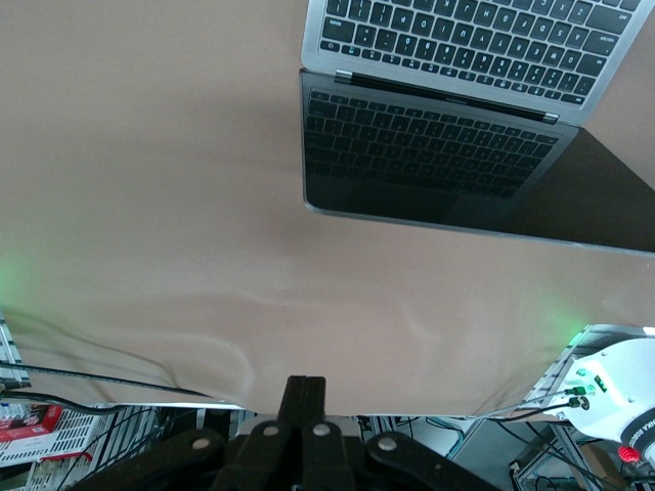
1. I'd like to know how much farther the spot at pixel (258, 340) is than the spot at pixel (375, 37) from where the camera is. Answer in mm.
roughly 213 mm
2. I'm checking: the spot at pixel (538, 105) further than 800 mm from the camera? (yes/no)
no
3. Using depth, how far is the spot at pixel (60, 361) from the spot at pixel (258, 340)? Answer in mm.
roughly 273 mm
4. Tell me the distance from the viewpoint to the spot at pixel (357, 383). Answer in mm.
roughly 643 mm
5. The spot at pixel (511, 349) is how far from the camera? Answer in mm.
roughly 637 mm
